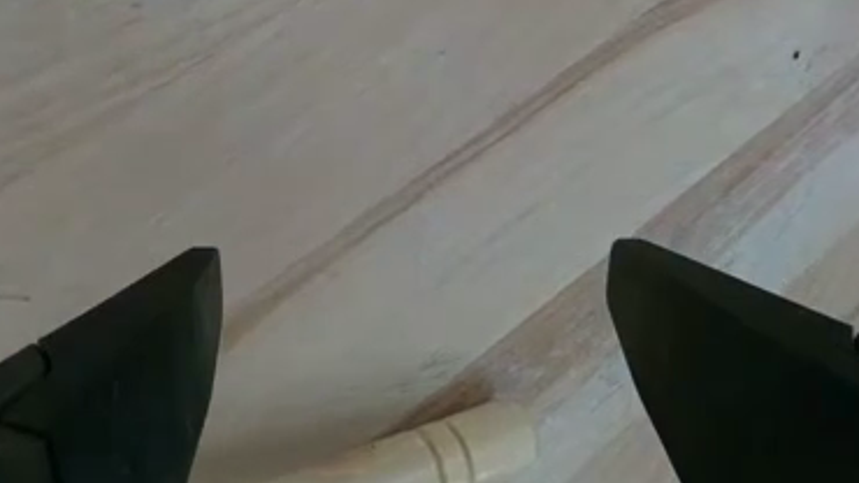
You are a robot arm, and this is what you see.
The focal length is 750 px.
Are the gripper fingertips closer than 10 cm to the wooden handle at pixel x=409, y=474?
Yes

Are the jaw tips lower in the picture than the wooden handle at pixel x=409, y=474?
No

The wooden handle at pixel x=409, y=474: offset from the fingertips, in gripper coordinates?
Right by 0.4 cm / down by 6.5 cm / forward by 2.8 cm

